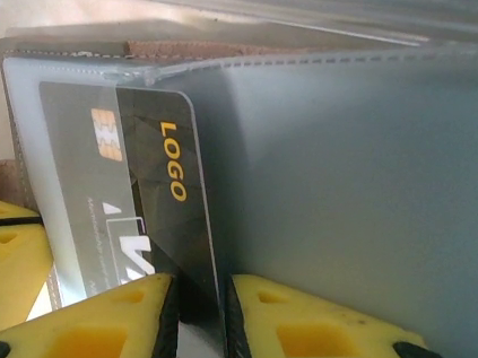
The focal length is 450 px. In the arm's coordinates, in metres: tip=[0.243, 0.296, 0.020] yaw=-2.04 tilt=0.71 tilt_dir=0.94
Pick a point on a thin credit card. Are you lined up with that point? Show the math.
Thin credit card: at (123, 141)
Where the gripper would land, going straight down: (203, 294)
Error right in the image ≈ -0.019 m
Error up in the image ≈ 0.031 m
Image right, in the arm's axes = (cos(yaw), sin(yaw)) = (cos(-2.04), sin(-2.04)) = (-0.452, -0.892)
Image up, in the arm's axes = (-sin(yaw), cos(yaw)) = (0.892, -0.452)
Move = error right · image right + error up · image up = -0.019 · (-0.452, -0.892) + 0.031 · (0.892, -0.452) = (0.036, 0.003) m
Goal = tip + move = (0.243, 0.296) + (0.036, 0.003) = (0.279, 0.299) m
Distance to move = √(0.036² + 0.003²) = 0.036 m
Lined up (within 0.02 m)? 0.036 ≥ 0.02, so no
